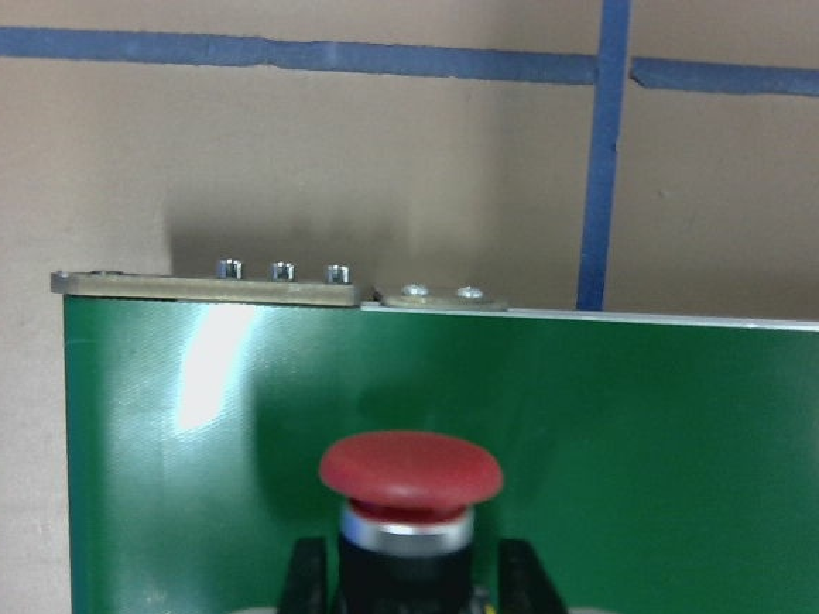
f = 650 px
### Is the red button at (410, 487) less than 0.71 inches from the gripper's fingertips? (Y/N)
N

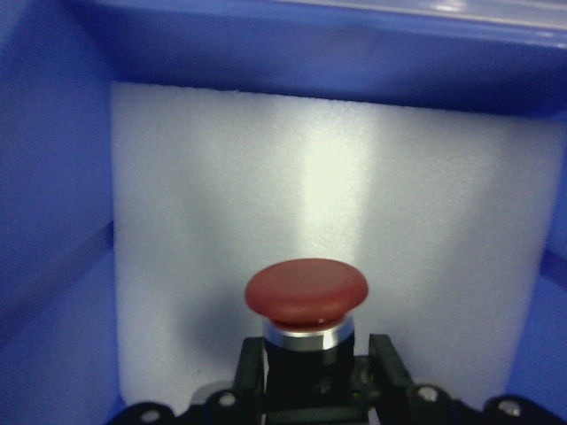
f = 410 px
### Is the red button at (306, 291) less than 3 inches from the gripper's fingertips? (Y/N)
Y

